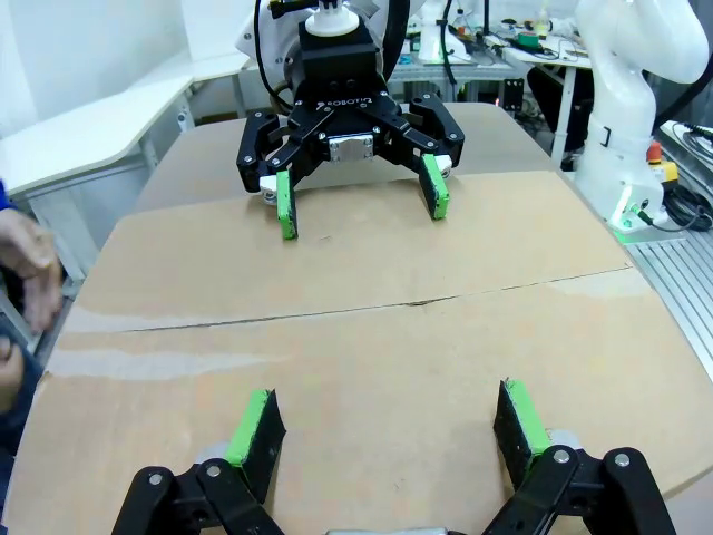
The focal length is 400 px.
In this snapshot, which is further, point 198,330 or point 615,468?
point 198,330

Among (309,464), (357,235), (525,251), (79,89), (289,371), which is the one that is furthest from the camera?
(79,89)

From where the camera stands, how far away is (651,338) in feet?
0.504

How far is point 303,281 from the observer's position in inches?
8.34

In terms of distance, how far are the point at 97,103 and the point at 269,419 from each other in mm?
1333

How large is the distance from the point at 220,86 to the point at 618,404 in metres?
3.142

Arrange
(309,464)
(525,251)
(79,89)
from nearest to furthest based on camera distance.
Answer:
(309,464) → (525,251) → (79,89)

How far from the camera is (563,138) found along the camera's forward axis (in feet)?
5.962

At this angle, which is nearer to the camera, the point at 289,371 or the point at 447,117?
the point at 289,371

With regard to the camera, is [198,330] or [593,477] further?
[198,330]

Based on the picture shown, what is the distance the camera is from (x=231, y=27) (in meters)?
1.486

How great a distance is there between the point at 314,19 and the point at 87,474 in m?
0.296

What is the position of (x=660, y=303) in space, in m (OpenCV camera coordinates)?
(0.157, 0.016, 0.168)

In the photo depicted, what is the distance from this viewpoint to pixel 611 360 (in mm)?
149

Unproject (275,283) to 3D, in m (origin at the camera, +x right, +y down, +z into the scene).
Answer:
(-0.043, 0.005, 0.212)

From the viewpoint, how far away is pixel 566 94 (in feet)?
5.266

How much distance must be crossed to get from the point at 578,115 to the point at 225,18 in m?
1.784

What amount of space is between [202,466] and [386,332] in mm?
97

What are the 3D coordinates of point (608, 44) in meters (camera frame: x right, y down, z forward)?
(0.389, -0.354, 0.465)

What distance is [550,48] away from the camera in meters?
1.609

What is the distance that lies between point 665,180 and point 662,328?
707 millimetres

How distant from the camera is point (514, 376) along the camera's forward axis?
0.150 m

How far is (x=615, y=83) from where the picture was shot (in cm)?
48.7
